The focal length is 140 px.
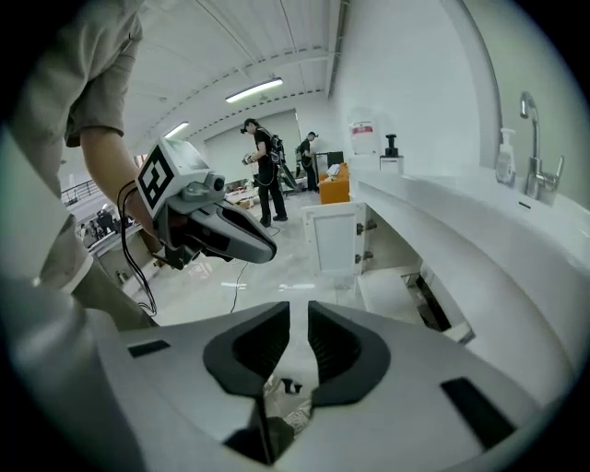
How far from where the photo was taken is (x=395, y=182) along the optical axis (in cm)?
25.8

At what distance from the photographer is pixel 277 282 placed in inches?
46.32

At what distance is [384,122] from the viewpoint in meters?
0.959

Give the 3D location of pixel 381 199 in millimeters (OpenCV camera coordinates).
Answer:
(261, -109, 391)

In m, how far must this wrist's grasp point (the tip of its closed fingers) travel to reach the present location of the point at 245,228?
0.119

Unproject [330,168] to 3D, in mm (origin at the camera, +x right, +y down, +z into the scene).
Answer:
(843, -1685, 3307)

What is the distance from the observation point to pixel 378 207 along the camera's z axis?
0.426 m

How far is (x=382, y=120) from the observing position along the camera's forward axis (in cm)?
98.9

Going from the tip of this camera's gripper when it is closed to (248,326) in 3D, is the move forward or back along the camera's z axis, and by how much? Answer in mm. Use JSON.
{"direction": "back", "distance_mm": 41}

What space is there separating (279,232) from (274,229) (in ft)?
0.665

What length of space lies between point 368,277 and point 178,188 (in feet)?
2.942

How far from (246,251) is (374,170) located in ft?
1.322

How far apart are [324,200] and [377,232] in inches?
62.43

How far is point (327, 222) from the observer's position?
25.80 inches

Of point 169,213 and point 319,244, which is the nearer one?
point 169,213

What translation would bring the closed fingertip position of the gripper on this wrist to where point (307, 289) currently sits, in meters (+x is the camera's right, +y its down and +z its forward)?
(0.087, 0.378, 0.954)

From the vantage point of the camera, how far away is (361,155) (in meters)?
1.238

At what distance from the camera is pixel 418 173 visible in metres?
0.734

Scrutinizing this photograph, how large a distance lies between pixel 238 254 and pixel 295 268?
3.874ft

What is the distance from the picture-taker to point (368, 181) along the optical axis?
1.342 feet

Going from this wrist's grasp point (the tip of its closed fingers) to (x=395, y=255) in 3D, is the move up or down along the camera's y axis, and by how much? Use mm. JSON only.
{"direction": "down", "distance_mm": 73}

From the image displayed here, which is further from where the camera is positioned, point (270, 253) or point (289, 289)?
point (289, 289)

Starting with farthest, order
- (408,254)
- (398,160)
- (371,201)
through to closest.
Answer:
1. (408,254)
2. (371,201)
3. (398,160)

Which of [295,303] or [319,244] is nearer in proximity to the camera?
[319,244]

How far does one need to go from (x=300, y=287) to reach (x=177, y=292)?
4.396ft

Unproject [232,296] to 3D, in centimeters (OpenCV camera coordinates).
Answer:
(-56.1, 53.9, 109.6)

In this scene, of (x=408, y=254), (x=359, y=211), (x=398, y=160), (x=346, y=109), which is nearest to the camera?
(x=398, y=160)
